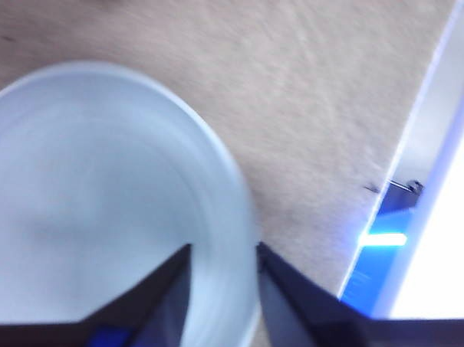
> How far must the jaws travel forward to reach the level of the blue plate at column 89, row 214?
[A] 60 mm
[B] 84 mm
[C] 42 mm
[B] 84 mm
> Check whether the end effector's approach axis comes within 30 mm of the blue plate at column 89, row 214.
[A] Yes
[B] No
[B] No
